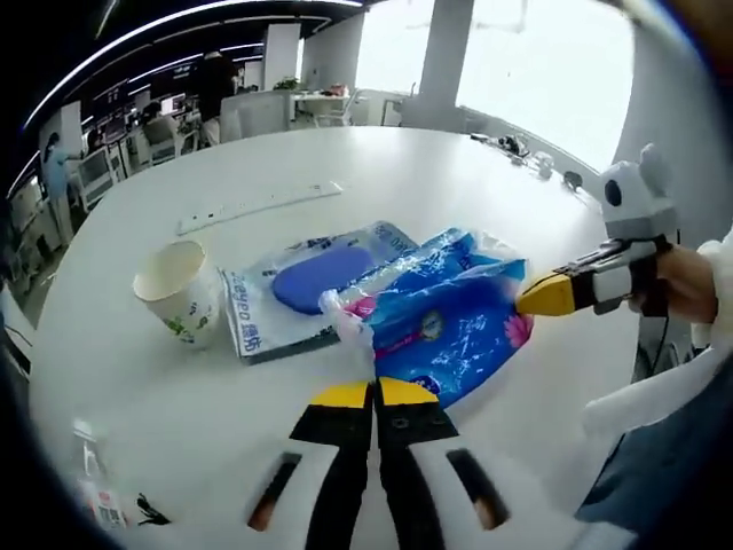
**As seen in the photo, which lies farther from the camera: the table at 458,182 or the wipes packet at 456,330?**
the table

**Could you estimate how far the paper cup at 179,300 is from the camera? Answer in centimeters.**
12.9 centimeters

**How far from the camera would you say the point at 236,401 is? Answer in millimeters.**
151 millimeters

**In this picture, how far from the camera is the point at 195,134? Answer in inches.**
70.5 inches

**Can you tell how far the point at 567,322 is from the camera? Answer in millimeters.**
249 millimeters

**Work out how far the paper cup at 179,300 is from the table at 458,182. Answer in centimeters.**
57.8 centimeters

